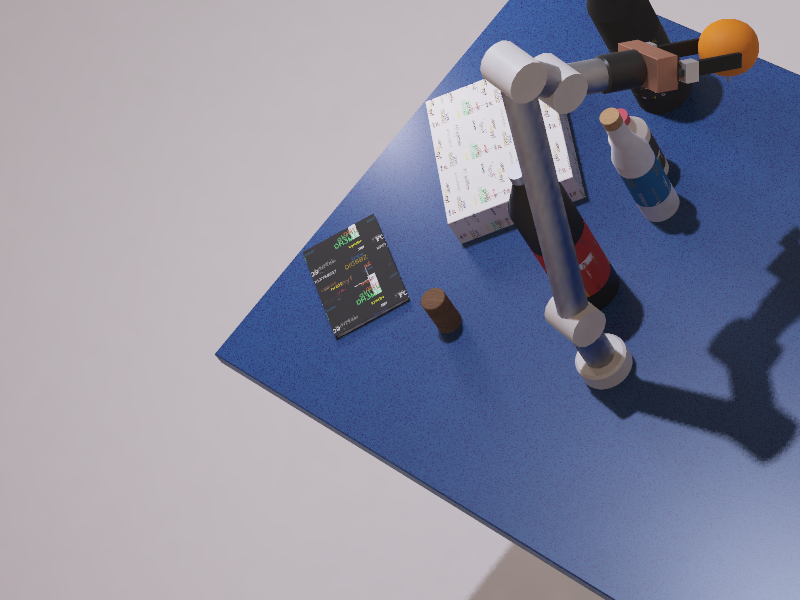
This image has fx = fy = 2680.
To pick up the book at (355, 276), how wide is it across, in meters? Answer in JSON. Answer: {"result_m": 0.13}
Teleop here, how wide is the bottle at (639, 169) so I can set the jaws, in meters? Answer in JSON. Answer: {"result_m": 0.06}
